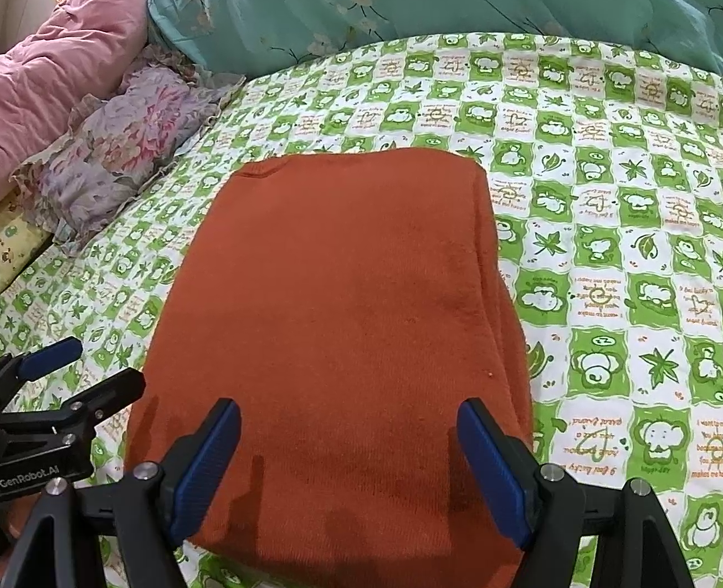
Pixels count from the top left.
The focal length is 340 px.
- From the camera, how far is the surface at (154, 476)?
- 6.2 cm.
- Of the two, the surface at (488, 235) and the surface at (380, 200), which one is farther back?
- The surface at (380, 200).
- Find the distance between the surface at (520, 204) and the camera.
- It's about 25.2 cm away.
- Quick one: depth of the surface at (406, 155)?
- About 24.3 cm from the camera.
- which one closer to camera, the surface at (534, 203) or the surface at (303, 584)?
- Going with the surface at (303, 584).
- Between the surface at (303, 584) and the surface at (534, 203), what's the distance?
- About 29.9 cm.
